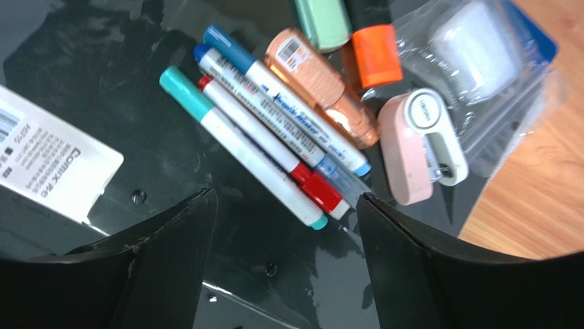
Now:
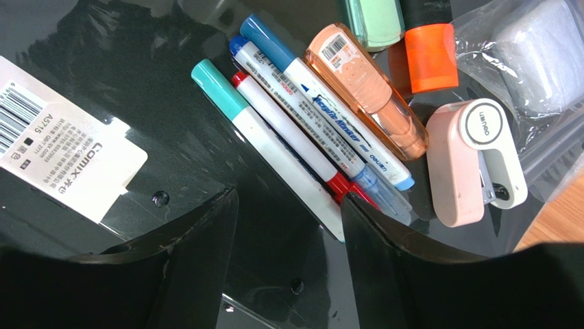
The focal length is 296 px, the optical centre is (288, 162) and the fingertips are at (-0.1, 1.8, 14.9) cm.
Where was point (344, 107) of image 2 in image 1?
[302, 104]
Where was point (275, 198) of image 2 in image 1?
[245, 190]
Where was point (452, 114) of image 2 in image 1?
[397, 104]
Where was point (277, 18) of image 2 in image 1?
[239, 23]
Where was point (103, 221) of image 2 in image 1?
[86, 220]
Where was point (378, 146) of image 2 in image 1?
[335, 137]
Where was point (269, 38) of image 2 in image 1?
[230, 43]
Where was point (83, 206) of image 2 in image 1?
[65, 207]
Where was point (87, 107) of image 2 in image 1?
[63, 116]
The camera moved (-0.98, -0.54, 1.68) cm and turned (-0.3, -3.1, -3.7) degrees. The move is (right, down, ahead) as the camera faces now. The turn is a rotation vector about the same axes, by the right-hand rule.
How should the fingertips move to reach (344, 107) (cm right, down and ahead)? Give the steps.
In image 1: (302, 104)
Lens distortion: small
Without the rotation = (302, 104) rotated by (0.3, 3.1, 3.7) degrees = (322, 104)
Disparity in x = 322 − 344 = -22 px
Pixels from centre = 322 − 288 = 34 px
Depth = (focal length × move right − pixels from centre × move ahead) ÷ disparity = (296 × (-0.98) − 34 × 1.68) ÷ (-22) = (-290.08 − 57.12) ÷ (-22) = -347.2 ÷ (-22) = 15.8 cm
Right of the camera = (x − centre x) × depth ÷ focal length = (344 − 288) × 15.8 ÷ 296 = 3.0 cm
Down from the camera = (y − centre y) × depth ÷ focal length = (107 − 162) × 15.8 ÷ 296 = -2.9 cm
Offset = (right, down, depth) − fingertips = (3.0, -2.9, 15.8) − (-0.1, 1.8, 14.9) = (3.1, -4.7, 0.9) cm
Between the fingers? no
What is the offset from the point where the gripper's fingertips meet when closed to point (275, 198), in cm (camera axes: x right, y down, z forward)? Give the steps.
In image 1: (245, 190)
Lens distortion: small
Without the rotation = (245, 190) rotated by (0.3, 3.1, 3.7) degrees = (260, 186)
Disparity in x = 260 − 275 = -15 px
Pixels from centre = 260 − 288 = -28 px
Depth = (focal length × move right − pixels from centre × move ahead) ÷ disparity = (296 × (-0.98) − (-28) × 1.68) ÷ (-15) = (-290.08 − (-47.04)) ÷ (-15) = -243.04 ÷ (-15) = 16.2 cm
Right of the camera = (x − centre x) × depth ÷ focal length = (275 − 288) × 16.2 ÷ 296 = -0.7 cm
Down from the camera = (y − centre y) × depth ÷ focal length = (198 − 162) × 16.2 ÷ 296 = 2.0 cm
Offset = (right, down, depth) − fingertips = (-0.7, 2.0, 16.2) − (-0.1, 1.8, 14.9) = (-0.6, 0.2, 1.3) cm
Between the fingers? maybe
